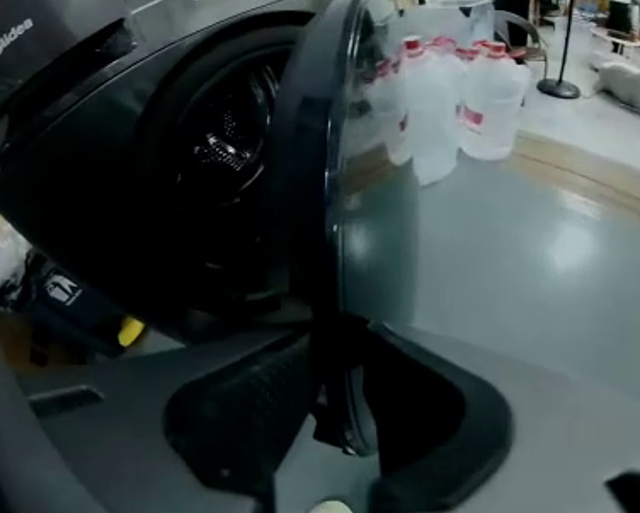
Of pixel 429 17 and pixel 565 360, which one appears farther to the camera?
pixel 429 17

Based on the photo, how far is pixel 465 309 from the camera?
0.658 m

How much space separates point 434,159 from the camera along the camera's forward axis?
844 millimetres

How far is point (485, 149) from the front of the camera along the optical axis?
0.955 meters

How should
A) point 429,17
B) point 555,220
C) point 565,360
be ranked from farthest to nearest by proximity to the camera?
1. point 429,17
2. point 555,220
3. point 565,360

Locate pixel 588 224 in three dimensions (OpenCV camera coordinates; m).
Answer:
(0.973, -0.065, 0.647)

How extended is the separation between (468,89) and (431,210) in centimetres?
58.3

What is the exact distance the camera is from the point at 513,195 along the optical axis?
0.826 metres

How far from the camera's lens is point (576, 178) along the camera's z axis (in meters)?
0.792

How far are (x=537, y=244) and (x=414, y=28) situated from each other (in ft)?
5.075

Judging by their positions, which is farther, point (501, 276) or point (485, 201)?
point (485, 201)

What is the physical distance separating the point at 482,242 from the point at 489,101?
0.611 meters

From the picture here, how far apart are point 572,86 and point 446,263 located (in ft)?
8.226

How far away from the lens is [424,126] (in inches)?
29.00

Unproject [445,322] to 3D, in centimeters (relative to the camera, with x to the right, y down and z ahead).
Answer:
(33.5, 19.3, 66.0)

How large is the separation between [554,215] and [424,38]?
136.8cm

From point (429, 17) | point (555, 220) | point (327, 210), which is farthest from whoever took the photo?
point (429, 17)

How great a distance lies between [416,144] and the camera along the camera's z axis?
0.789 metres

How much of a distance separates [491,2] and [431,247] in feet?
5.832

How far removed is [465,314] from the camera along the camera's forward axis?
0.652 meters

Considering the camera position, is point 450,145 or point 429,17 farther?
point 429,17

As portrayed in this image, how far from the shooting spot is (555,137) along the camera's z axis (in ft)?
3.821

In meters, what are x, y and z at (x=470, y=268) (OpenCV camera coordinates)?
(0.456, 0.051, 0.713)
